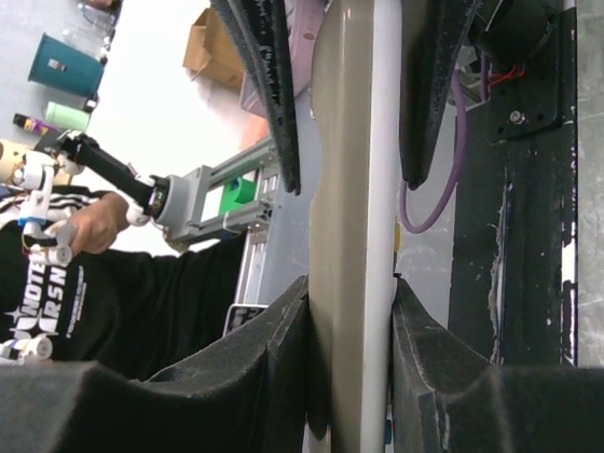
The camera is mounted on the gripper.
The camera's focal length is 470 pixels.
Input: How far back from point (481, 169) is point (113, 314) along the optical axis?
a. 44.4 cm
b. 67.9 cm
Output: b. 67.9 cm
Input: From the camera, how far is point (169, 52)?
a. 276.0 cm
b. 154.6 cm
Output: a. 276.0 cm
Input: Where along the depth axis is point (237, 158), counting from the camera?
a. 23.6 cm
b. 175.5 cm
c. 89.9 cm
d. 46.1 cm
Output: c. 89.9 cm
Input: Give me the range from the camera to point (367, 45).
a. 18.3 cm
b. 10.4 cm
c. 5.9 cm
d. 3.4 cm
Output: b. 10.4 cm
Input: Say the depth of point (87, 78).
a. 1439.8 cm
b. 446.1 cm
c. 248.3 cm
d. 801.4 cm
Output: c. 248.3 cm
